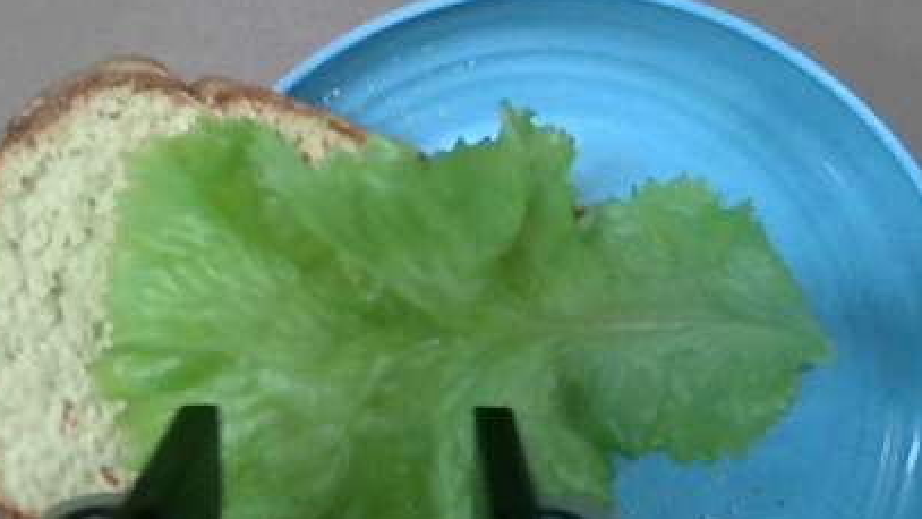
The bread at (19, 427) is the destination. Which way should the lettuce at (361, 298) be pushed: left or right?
left
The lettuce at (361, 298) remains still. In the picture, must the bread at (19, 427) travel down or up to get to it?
up
